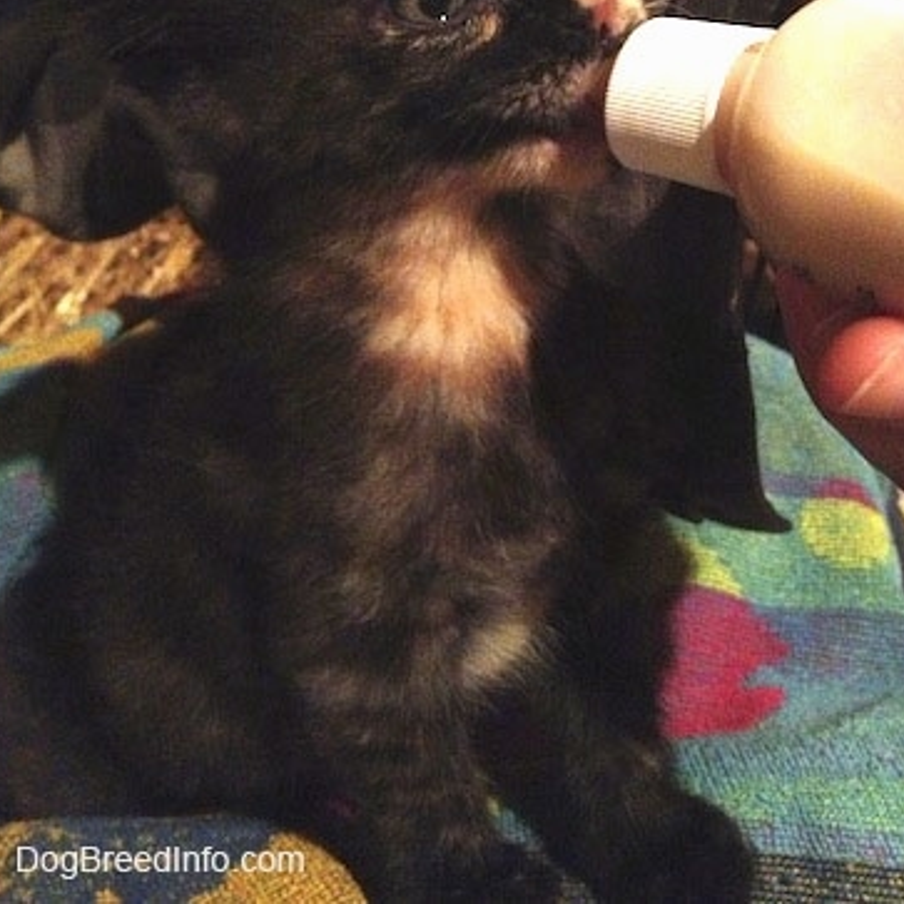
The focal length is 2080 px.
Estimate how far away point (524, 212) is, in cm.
39.0
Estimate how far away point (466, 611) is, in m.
0.375
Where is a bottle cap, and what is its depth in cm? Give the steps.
Position in the image: (673, 95)
Edges: (648, 173), (698, 21)
Span in the image = √((698 - 648)² + (173 - 21)²) = 160 px
Physical span ≈ 2.4 cm
Distance = focal length · physical span / span in the image = 2080 · 2.4 / 160 = 31.2 cm
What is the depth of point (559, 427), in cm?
39.0
